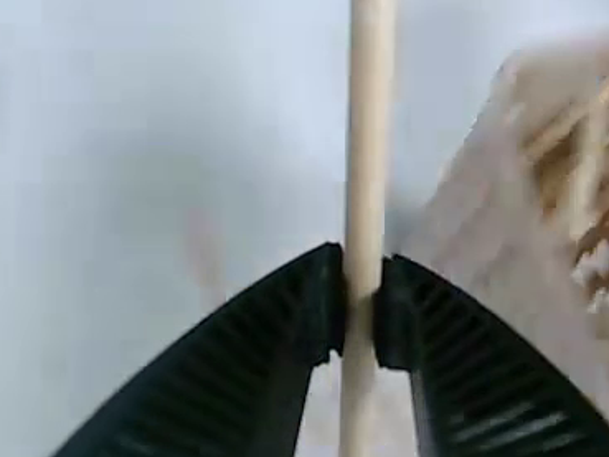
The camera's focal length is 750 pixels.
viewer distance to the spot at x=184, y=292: 333 millimetres
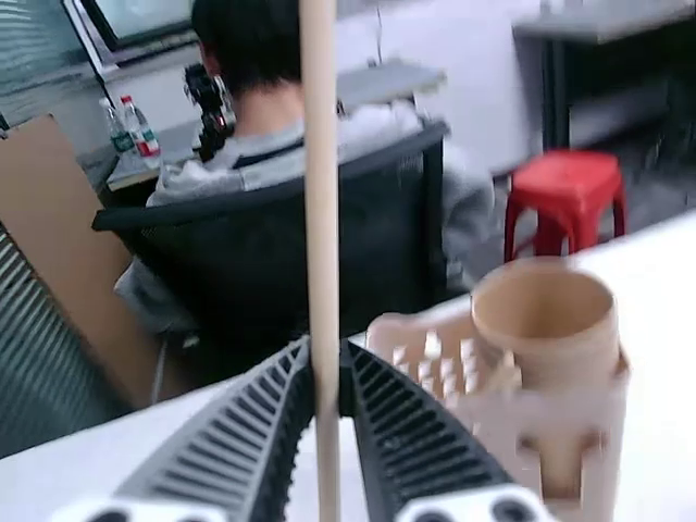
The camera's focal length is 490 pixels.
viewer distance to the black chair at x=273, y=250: 665 millimetres
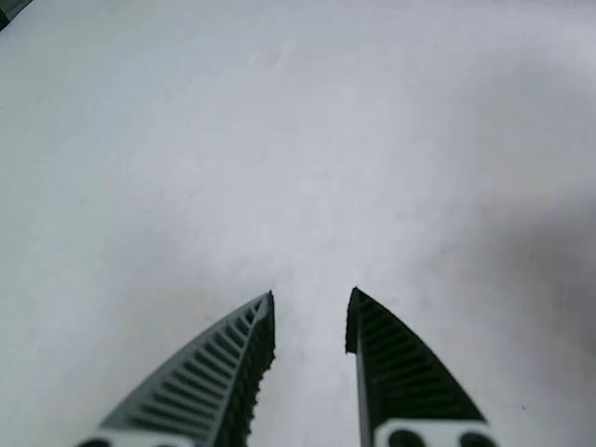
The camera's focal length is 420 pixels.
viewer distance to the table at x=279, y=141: 247 millimetres
